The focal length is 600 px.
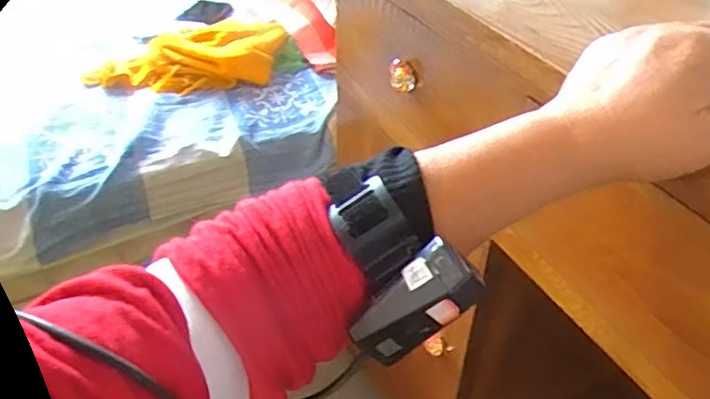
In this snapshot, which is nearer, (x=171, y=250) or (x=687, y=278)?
(x=171, y=250)

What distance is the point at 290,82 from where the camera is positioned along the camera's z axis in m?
0.974

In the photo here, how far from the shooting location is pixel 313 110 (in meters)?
0.934

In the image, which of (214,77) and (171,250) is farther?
(214,77)

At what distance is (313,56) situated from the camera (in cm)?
103.7

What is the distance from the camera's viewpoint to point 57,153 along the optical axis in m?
0.824

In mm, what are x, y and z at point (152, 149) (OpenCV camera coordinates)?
(-284, -70, 837)

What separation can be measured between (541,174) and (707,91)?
9.1 cm

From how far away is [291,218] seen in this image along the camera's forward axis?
0.318 m

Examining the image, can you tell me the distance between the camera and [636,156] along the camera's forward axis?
31.3 cm

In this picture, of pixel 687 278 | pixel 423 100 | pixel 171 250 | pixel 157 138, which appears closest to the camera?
pixel 171 250

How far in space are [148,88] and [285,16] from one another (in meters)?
0.341

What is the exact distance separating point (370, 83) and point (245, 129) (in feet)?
0.725

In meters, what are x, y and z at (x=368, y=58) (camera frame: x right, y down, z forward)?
(0.017, -0.173, 0.729)

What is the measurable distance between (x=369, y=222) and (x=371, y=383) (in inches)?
20.01

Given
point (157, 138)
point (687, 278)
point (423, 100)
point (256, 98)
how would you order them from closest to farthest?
1. point (687, 278)
2. point (423, 100)
3. point (157, 138)
4. point (256, 98)

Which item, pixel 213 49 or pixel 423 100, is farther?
pixel 213 49

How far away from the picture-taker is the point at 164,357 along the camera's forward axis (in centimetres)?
26.6

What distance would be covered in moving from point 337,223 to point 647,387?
0.872ft

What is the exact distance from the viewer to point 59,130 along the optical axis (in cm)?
86.6

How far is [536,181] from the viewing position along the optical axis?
0.321m

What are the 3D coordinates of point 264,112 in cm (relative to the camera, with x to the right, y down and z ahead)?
(-13.9, -13.4, 92.1)

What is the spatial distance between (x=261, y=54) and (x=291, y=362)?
727 millimetres
